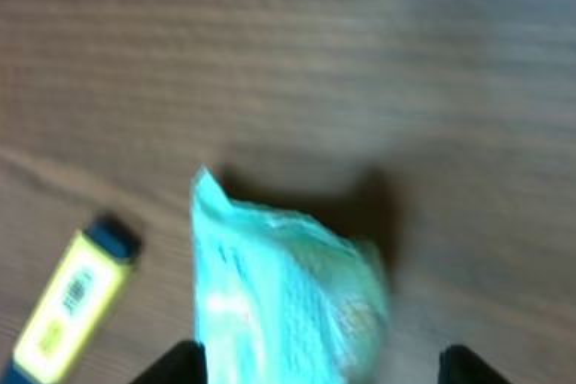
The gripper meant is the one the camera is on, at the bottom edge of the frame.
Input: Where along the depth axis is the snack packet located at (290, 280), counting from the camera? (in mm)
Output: 156 mm
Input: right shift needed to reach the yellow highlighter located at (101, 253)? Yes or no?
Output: no
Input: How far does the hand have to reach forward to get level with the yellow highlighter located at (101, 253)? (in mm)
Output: 98 mm
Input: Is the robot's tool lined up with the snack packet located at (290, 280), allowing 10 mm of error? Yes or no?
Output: no
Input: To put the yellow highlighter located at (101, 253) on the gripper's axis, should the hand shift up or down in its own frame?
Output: down
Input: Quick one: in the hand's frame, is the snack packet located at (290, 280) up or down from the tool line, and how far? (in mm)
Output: down 20 mm
